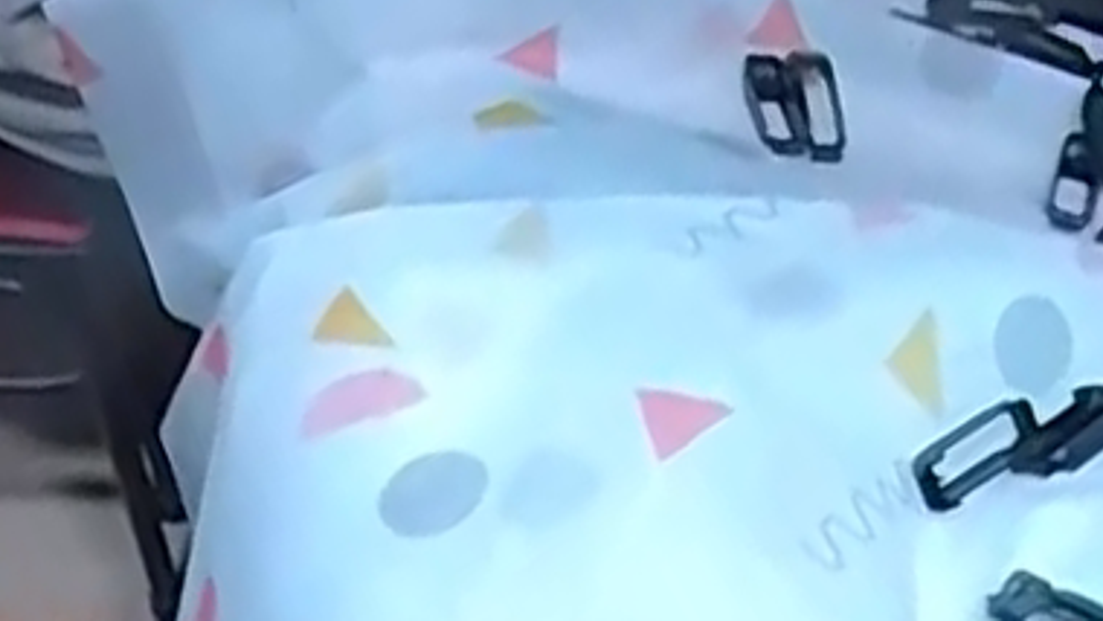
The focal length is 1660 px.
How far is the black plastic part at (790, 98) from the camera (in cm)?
65.0
